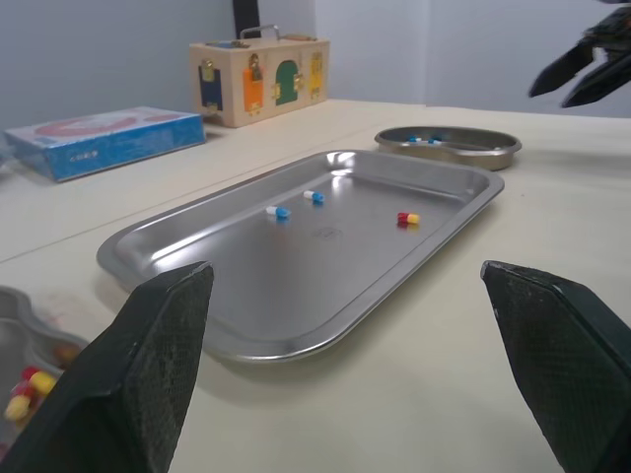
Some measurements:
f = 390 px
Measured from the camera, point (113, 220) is 38.6 cm away.
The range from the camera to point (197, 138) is 62.9 cm.
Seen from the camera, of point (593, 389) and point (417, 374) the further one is point (417, 374).
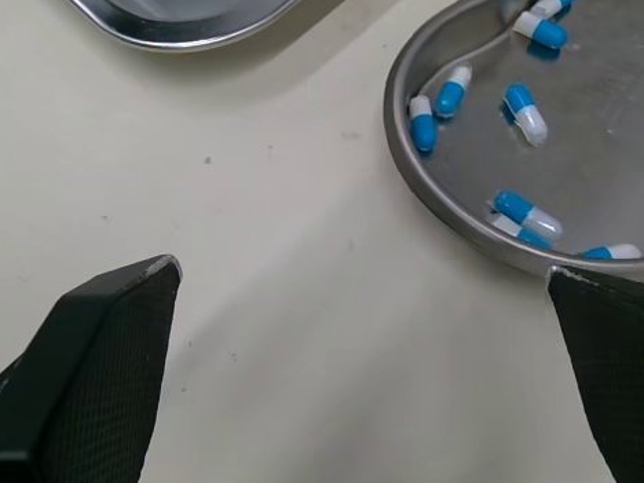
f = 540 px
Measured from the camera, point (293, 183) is 18.2 cm away.
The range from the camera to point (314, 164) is 18.4 cm.
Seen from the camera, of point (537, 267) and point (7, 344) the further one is point (7, 344).
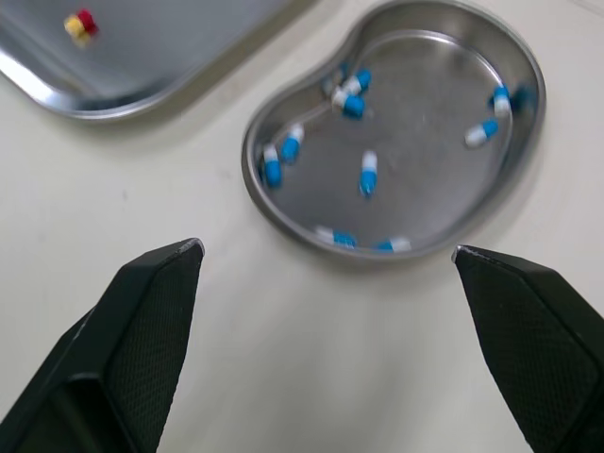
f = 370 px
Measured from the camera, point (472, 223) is 17.3 cm away.
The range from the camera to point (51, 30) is 22.8 cm.
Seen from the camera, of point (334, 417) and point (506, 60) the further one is point (506, 60).
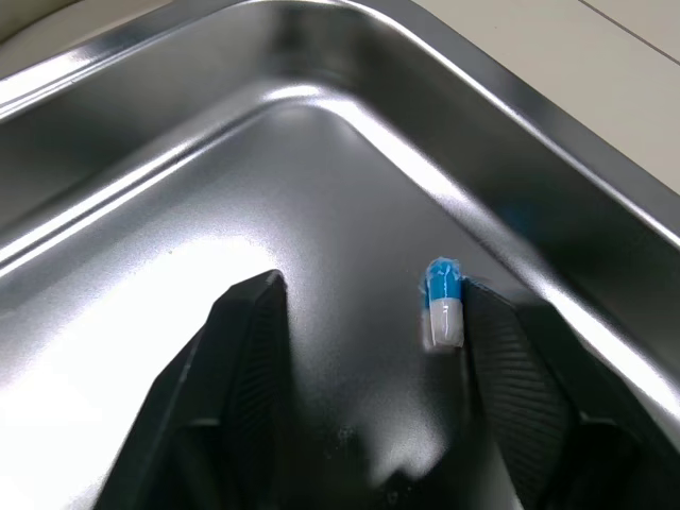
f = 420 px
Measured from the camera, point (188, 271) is 10.8 cm away.
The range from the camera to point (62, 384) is 9.3 cm.
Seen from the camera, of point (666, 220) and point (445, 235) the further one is point (445, 235).
